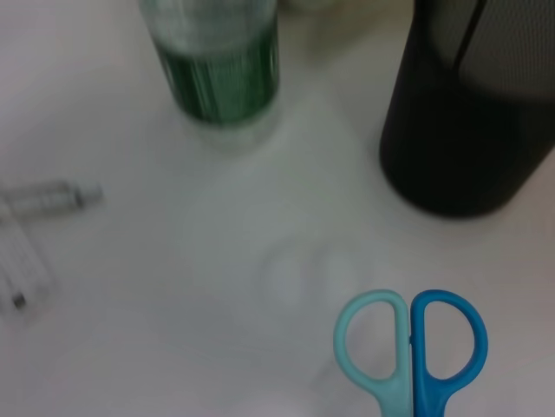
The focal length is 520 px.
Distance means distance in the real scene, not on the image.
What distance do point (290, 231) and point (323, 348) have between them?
0.06 metres

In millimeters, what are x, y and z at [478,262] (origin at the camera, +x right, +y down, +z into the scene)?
(100, 27, 271)

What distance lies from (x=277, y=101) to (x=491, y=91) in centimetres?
14.8

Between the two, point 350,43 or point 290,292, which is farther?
point 350,43

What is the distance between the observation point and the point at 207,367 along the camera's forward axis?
0.26m

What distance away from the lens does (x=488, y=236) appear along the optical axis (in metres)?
0.28

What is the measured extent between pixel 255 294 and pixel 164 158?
96mm

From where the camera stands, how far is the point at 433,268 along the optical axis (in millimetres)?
270

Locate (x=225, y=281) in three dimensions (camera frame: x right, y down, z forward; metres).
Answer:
(-0.030, 0.037, 0.271)

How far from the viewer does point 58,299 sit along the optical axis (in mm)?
271

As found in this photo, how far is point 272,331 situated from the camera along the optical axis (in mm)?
261

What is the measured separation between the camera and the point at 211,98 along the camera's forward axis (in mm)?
257

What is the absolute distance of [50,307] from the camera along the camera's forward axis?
269 millimetres

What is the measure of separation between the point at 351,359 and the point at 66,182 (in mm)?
182

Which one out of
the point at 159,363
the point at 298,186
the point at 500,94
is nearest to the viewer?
the point at 500,94

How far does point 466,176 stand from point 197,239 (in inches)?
5.48

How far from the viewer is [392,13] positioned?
0.33 meters

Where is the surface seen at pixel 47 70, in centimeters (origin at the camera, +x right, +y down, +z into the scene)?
(-14.4, -8.5, 32.5)

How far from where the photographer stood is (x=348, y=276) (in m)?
0.27

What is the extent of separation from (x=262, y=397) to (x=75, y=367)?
0.09 meters

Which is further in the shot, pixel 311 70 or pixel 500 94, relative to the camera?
pixel 311 70

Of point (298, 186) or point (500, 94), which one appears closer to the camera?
point (500, 94)

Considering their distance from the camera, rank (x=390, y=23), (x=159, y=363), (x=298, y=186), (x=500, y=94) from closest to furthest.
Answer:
(x=500, y=94) → (x=159, y=363) → (x=298, y=186) → (x=390, y=23)
